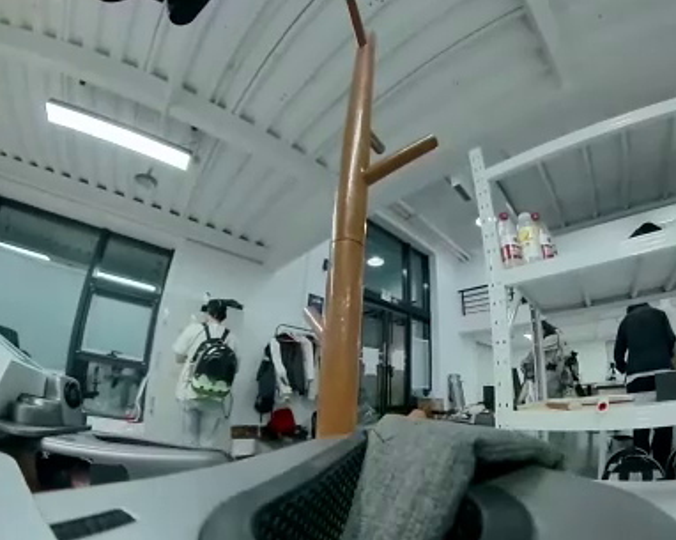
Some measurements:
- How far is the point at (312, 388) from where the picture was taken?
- 3.43 m
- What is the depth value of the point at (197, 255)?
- 3.34 m
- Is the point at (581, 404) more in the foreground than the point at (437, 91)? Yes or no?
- Yes
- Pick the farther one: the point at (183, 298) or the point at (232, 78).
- The point at (183, 298)
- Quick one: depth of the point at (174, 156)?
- 1.81 m
